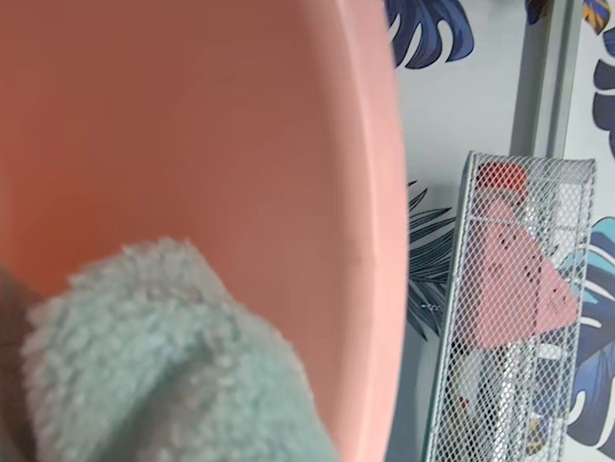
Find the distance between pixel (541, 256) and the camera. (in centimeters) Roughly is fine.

56

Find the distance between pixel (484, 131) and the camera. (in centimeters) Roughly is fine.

70

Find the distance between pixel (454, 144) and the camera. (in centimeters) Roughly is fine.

71

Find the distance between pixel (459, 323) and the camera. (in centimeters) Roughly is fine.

53

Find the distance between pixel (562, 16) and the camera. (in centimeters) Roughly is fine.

68

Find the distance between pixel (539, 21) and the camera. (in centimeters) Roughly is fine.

71

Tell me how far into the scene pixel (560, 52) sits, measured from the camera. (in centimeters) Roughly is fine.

68

